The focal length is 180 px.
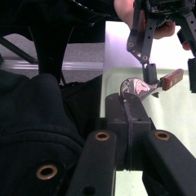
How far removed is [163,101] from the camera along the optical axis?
1.030 feet

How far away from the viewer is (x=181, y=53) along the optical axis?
41.6 cm

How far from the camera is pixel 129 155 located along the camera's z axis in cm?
8.2

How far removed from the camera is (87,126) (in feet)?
1.15

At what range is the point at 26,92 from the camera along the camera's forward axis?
31.3 cm

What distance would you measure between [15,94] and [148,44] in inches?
9.41

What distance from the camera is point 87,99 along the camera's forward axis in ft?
1.32

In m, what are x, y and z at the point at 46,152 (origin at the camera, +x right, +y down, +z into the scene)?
(-0.065, 0.068, 0.225)

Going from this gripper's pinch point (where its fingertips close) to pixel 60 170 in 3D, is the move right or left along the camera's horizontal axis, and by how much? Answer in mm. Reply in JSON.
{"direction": "left", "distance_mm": 26}

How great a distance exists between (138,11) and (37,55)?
0.36m

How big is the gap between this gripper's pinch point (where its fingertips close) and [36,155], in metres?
0.15

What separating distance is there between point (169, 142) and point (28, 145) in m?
0.20

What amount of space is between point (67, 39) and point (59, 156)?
32.6 centimetres

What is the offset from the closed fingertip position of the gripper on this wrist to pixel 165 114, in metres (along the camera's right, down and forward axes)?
(0.101, 0.020, 0.183)

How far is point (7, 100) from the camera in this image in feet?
1.00

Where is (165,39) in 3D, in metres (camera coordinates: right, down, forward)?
(0.176, -0.152, 0.455)

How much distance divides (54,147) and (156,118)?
167 mm

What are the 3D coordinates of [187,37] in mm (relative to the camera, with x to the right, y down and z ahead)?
(105, -71, 203)

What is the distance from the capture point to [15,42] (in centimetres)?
169.3

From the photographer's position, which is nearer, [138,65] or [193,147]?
[193,147]

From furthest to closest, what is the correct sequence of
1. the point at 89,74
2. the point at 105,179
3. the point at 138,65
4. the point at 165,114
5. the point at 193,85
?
1. the point at 89,74
2. the point at 138,65
3. the point at 165,114
4. the point at 193,85
5. the point at 105,179

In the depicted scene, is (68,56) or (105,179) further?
(68,56)

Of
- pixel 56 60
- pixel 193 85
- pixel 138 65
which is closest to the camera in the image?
pixel 193 85

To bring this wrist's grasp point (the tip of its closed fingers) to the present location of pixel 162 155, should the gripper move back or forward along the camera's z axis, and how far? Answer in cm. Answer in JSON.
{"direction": "back", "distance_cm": 5.0}

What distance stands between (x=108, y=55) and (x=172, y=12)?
229mm

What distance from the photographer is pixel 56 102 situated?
0.29 meters

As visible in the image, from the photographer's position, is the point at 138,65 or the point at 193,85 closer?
the point at 193,85
